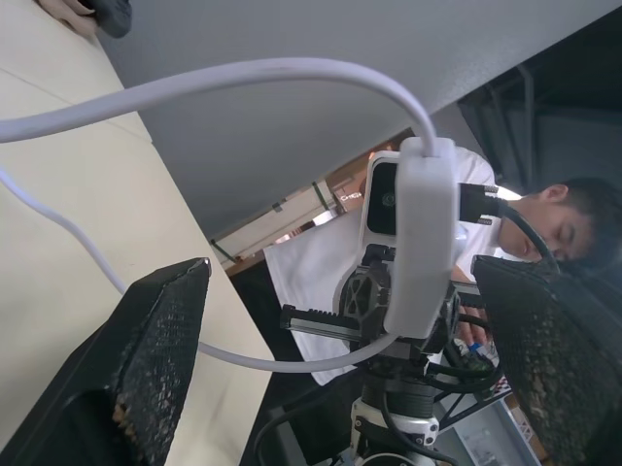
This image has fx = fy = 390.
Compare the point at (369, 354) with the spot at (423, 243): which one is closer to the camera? The spot at (423, 243).
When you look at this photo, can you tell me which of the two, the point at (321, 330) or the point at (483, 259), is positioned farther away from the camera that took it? The point at (321, 330).
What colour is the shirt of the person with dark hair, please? White
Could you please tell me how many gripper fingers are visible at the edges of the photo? There are two gripper fingers visible.
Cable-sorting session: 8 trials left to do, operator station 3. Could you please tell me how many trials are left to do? There are 8 trials left to do.
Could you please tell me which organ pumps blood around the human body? The heart
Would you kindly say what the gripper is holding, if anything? Nothing, it looks empty
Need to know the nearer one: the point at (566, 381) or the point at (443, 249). The point at (566, 381).
